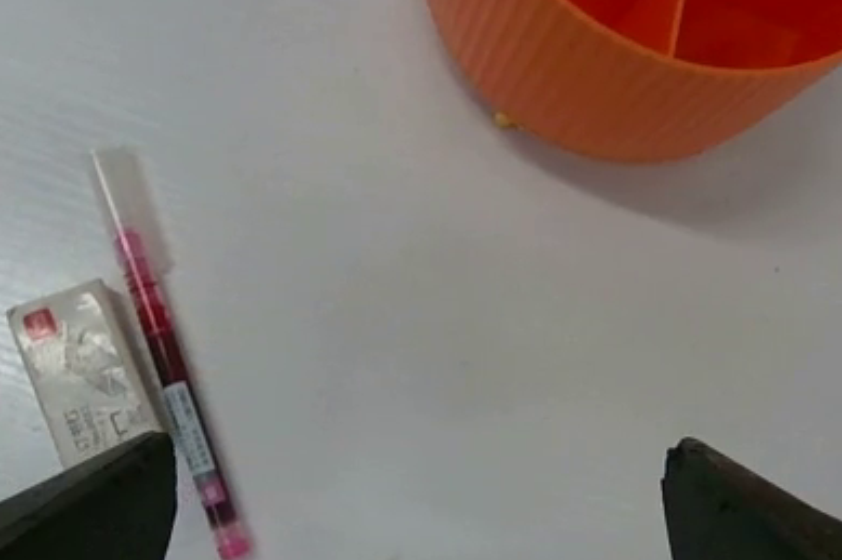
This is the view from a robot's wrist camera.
Which way is the red-white pen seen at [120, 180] from the fingertips, left or right, and how far, in centimeters? Positive means right. -10.5
Tell me the along-axis distance from the gripper's tips to the red-white pen. Measure in centimeters. 14.2
